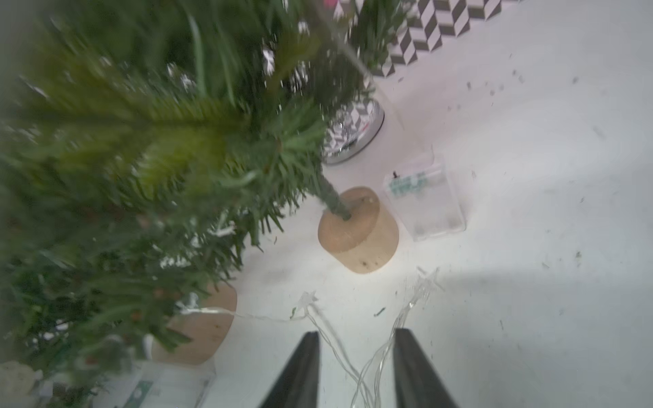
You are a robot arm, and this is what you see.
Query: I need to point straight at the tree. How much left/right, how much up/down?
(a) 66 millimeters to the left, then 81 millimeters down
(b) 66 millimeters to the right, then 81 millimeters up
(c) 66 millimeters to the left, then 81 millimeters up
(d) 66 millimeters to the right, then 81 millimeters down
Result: (c)
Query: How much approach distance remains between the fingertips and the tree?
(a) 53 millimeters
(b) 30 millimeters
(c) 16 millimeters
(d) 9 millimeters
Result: (b)
